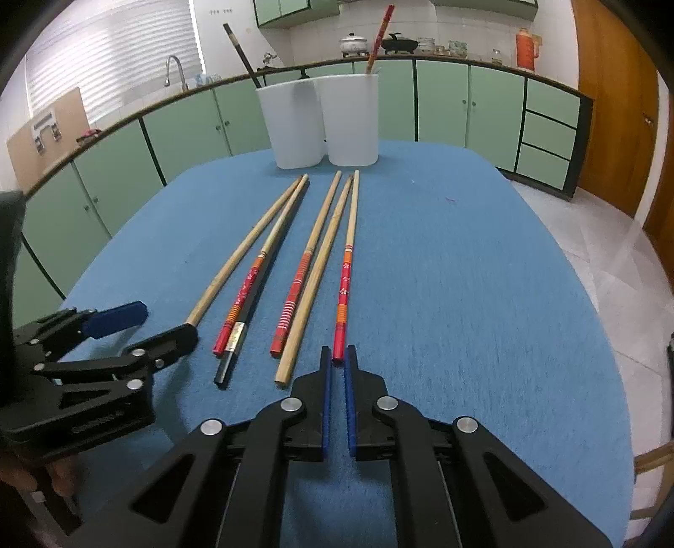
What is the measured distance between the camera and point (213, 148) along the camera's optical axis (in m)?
1.298

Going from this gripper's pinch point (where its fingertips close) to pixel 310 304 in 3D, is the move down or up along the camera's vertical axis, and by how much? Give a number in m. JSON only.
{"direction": "up", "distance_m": 0.026}

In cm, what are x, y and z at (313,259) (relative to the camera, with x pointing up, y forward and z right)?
(1.9, 18.3, -1.7)

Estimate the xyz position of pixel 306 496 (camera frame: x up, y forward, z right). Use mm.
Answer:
(-88, 82, -13)

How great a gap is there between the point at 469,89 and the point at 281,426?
182.5 cm

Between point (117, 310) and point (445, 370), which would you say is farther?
point (117, 310)

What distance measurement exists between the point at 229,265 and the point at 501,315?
0.629 ft

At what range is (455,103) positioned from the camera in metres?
1.220

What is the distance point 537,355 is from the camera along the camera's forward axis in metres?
0.109

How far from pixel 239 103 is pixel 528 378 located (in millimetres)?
1859

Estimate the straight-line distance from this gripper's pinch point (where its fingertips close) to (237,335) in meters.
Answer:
0.059

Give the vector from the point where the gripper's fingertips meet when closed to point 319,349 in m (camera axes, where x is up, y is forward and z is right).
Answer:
(0.004, 0.004, -0.010)

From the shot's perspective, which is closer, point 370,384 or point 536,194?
point 370,384

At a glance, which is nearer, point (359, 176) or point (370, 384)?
point (370, 384)

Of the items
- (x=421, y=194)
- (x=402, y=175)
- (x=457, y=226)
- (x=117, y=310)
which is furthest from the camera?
(x=402, y=175)

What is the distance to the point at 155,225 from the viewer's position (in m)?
0.280

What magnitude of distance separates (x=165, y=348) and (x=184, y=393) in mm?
31

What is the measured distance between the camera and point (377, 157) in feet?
1.003

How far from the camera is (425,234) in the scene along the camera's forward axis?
192mm

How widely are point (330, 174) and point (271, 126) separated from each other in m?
0.105

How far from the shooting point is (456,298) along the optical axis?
146 mm

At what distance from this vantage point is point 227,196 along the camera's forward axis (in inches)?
11.51

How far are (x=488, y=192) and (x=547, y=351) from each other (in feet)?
0.642

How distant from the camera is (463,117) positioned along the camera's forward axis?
1260 millimetres

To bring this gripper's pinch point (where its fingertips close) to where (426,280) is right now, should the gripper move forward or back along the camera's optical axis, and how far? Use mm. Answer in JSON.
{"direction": "forward", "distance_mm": 30}

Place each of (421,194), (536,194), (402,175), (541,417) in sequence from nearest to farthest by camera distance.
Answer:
(541,417) < (421,194) < (402,175) < (536,194)

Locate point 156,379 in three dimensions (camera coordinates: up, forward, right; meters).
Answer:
(-0.058, 0.126, -0.114)
